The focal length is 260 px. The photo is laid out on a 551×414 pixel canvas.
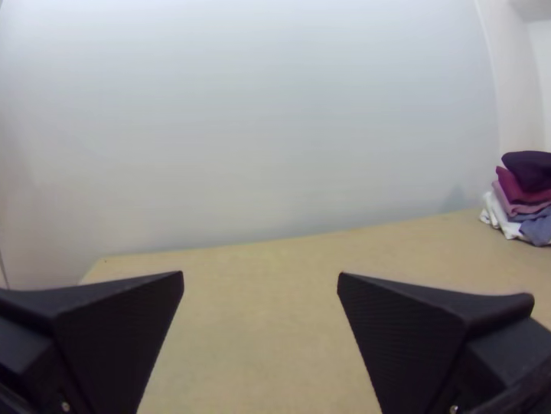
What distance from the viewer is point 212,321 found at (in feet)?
0.977

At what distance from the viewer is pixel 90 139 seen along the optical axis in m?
0.453

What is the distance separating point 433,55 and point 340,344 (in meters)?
0.813

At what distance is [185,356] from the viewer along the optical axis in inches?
9.25

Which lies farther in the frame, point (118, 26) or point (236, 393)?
point (118, 26)

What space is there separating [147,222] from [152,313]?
1.672 feet

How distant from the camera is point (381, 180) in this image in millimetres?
656

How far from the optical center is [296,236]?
0.624 m

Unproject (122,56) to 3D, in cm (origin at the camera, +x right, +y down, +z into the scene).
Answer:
(-32.4, -32.9, 43.1)

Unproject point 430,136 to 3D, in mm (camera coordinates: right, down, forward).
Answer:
(459, -208, 664)

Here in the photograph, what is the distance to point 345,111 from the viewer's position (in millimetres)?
590

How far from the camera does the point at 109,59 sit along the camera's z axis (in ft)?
1.392

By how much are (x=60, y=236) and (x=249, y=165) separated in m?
0.484

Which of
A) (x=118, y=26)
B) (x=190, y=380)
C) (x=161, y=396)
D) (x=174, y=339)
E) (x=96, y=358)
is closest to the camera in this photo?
(x=96, y=358)

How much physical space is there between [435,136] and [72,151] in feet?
3.123

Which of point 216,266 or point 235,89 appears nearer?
point 216,266

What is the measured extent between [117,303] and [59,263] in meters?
0.654

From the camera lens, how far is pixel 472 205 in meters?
0.768

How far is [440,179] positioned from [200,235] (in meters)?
0.713

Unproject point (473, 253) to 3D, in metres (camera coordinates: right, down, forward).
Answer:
(0.401, 0.090, 0.417)

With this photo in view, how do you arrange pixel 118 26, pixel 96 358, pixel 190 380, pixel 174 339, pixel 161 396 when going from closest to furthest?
pixel 96 358
pixel 161 396
pixel 190 380
pixel 174 339
pixel 118 26

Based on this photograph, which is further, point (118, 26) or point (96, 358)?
point (118, 26)

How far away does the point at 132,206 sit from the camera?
0.510 metres
